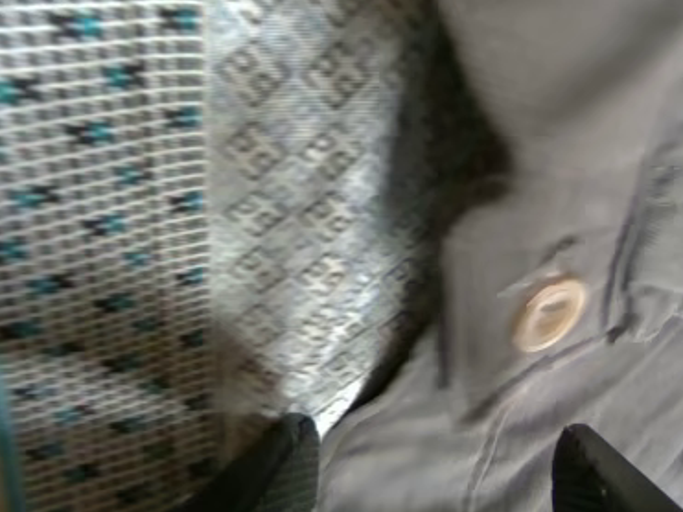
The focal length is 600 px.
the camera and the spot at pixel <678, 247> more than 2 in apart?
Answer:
Yes.
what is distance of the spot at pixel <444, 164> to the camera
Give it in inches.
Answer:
I'd say 3.3 in.
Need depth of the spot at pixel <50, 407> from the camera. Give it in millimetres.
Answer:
Approximately 77 mm.
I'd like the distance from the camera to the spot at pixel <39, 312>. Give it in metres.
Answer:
About 0.070 m from the camera.
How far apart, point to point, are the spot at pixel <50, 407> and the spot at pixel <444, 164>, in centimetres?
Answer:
It's about 5.7 cm.
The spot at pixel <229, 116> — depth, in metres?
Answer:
0.066 m from the camera.
